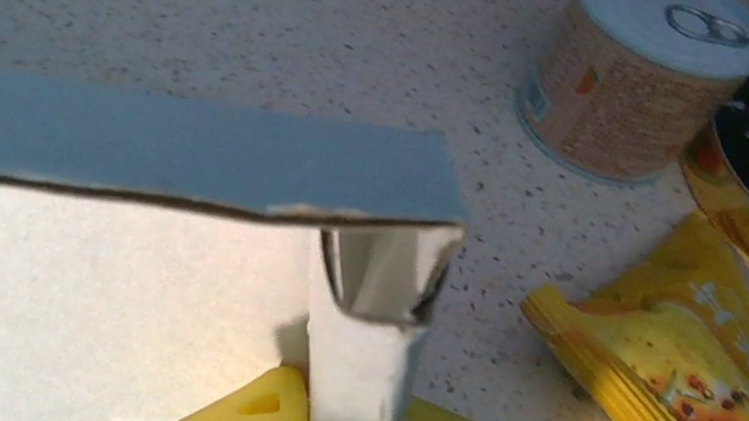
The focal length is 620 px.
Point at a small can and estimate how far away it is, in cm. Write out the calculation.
Location: (654, 47)
Edge pixels: (559, 31), (712, 114)
Size in the image = sqrt((712 - 559)^2 + (114 - 31)^2) = 174 px
Physical size: about 6.5 cm
Distance from the camera = focal length * physical size / size in the image = 620 * 6.5 / 174 = 23.2 cm
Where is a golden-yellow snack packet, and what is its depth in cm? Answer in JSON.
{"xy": [696, 358], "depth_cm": 16.8}
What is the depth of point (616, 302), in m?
0.18
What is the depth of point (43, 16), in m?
0.27
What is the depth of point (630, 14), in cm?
23.1
